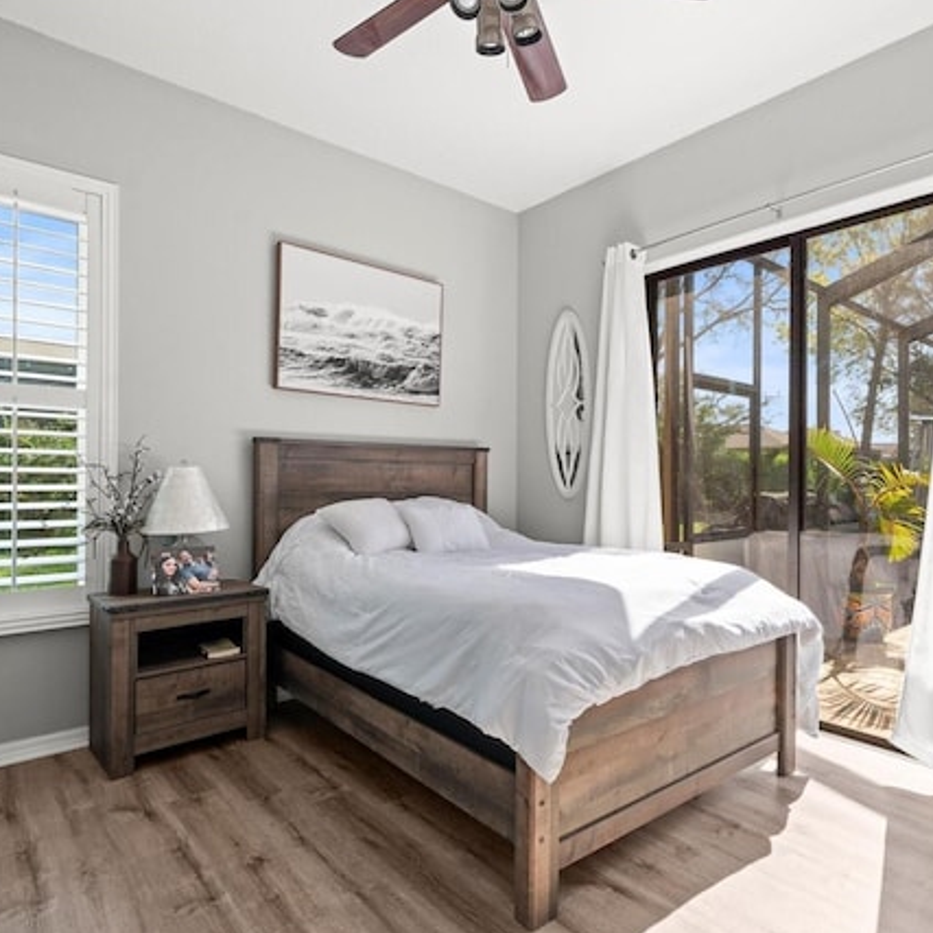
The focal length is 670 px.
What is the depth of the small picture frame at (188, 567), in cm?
282.4
